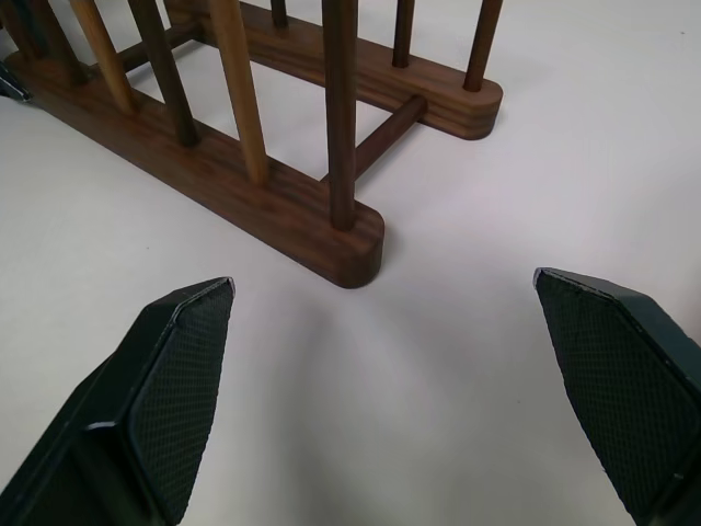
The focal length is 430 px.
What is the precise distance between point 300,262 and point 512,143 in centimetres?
11.5

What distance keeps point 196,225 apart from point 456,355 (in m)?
0.11

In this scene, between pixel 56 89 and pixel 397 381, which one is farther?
pixel 56 89

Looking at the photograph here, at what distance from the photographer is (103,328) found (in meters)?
0.14

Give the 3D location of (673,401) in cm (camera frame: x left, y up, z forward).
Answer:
(-4.6, -2.0, 6.0)

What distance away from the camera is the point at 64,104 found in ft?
0.65

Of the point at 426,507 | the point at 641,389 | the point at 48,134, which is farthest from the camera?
the point at 48,134

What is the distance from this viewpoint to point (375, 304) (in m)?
0.15

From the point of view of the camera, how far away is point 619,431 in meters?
0.07

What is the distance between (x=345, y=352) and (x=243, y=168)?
0.08 meters

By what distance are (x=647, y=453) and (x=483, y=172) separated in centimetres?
13.9

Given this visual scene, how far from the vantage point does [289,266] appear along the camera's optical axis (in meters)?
0.16

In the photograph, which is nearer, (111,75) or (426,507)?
(426,507)

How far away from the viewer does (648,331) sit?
2.63 inches

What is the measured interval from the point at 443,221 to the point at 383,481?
0.10 meters

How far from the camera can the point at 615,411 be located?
7.3 centimetres

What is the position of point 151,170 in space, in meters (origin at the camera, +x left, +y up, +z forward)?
(0.084, 0.040, 0.187)

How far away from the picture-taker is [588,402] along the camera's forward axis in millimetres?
81

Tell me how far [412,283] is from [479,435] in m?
0.06

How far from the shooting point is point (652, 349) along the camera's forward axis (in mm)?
65

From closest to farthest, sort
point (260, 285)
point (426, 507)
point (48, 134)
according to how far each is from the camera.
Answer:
point (426, 507) < point (260, 285) < point (48, 134)

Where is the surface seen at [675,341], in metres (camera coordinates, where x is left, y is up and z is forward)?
(-0.051, -0.012, 0.065)

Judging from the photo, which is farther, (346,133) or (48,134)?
(48,134)
